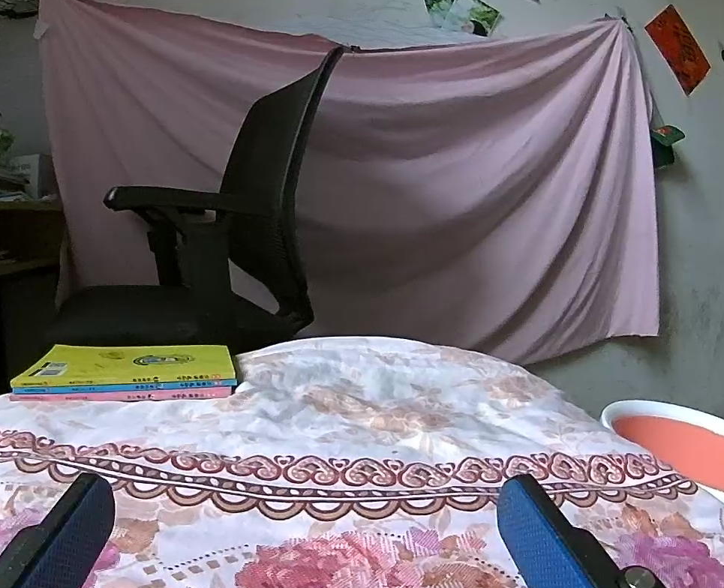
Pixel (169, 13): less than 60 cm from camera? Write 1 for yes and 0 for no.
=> 0
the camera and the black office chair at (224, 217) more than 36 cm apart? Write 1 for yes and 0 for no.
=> 1
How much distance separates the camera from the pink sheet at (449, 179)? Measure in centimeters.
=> about 124.5 cm
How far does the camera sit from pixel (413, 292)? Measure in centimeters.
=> about 126.3 cm
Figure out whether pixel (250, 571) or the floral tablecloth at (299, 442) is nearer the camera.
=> pixel (250, 571)
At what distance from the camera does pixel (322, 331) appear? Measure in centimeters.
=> about 122.1 cm
